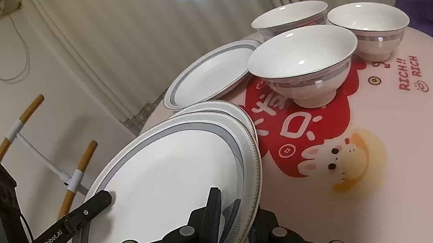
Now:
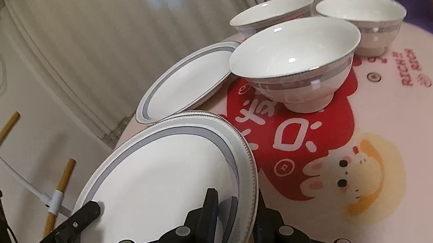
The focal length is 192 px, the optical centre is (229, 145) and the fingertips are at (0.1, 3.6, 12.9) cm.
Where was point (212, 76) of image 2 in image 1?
[234, 71]
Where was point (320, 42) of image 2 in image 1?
[325, 48]
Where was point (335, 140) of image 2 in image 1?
[331, 132]
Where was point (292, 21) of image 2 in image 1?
[304, 27]
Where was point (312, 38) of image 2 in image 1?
[318, 44]
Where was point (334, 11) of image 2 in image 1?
[343, 19]
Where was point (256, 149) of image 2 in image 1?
[265, 135]
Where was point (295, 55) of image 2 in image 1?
[304, 58]
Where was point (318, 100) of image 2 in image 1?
[320, 97]
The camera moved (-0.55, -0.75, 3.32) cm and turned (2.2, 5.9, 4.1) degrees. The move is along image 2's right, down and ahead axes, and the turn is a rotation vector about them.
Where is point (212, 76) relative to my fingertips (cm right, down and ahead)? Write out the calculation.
In image 1: (234, 71)
Lens distortion: small
With the camera's turn undone = (234, 71) rotated by (-2.2, -5.9, -4.1) degrees = (209, 80)
Parallax in y = 80 - 76 = 4 px, too small to triangulate
Estimated depth ≈ 28.1 cm
Right of the camera ≈ -2.7 cm
Down from the camera ≈ -10.6 cm
Offset = (right, down, depth) - fingertips = (-2.7, -10.6, 28.1) - (0.1, 3.6, 12.9) = (-2.8, -14.2, 15.2) cm
Between the fingers? no
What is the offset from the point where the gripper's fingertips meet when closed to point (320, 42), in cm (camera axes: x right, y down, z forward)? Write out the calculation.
In image 1: (325, 48)
Lens distortion: too large to triangulate
Estimated depth ≈ 14.1 cm
Right of the camera ≈ 8.2 cm
Down from the camera ≈ -9.3 cm
Offset = (right, down, depth) - fingertips = (8.2, -9.3, 14.1) - (0.1, 3.6, 12.9) = (8.1, -12.9, 1.2) cm
Between the fingers? no
